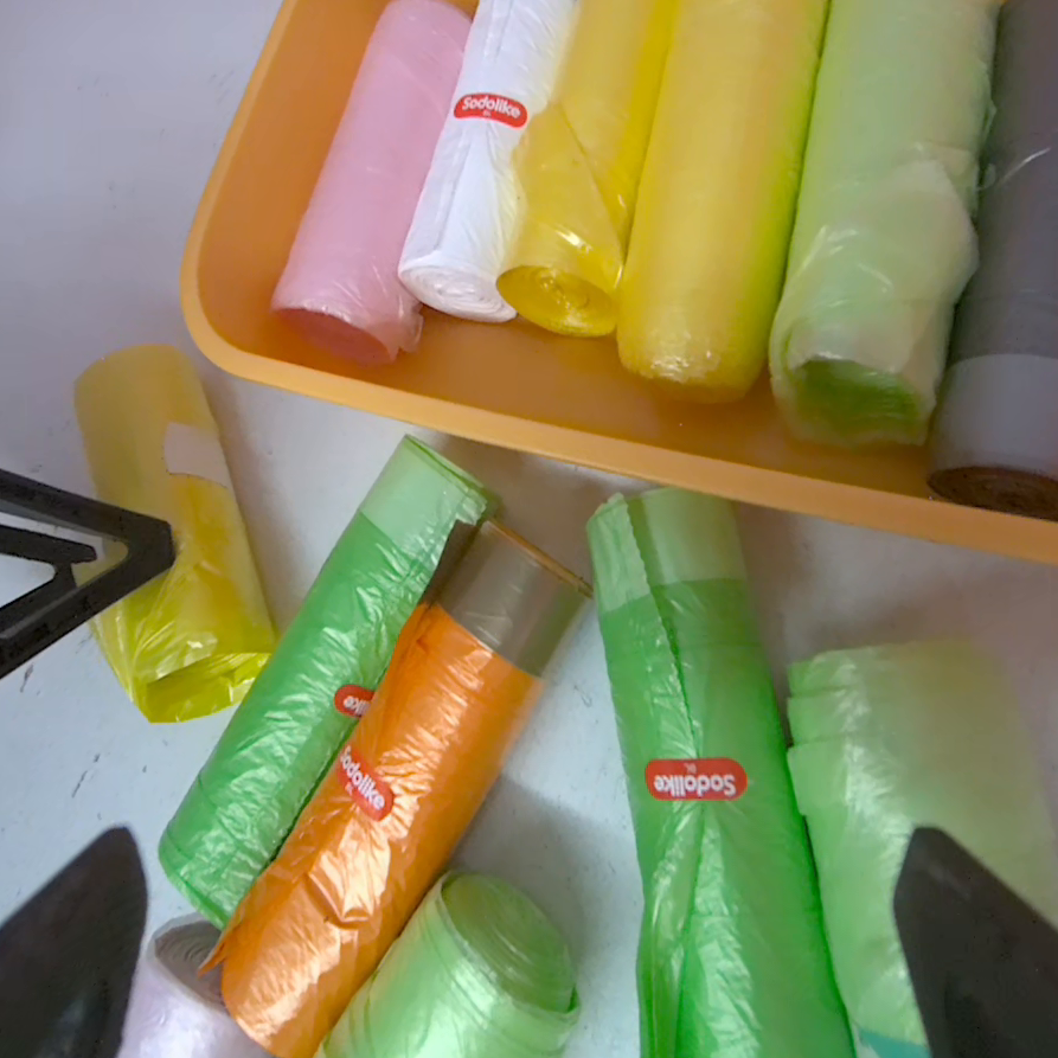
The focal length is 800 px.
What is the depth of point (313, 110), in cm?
32.7
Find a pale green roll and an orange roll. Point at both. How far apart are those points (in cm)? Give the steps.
Pale green roll: at (883, 231), depth ~ 21.1 cm
Orange roll: at (322, 912), depth ~ 22.7 cm
Offset in the image plane ~ 23.4 cm
Depth offset = 22.7 - 21.1 = 1.6 cm
Straight-line distance = sqrt(offset in the image plane**2 + depth offset**2) = sqrt(23.4**2 + 1.6**2) = 23.5 cm
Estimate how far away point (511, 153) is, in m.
0.291
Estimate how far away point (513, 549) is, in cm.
23.7
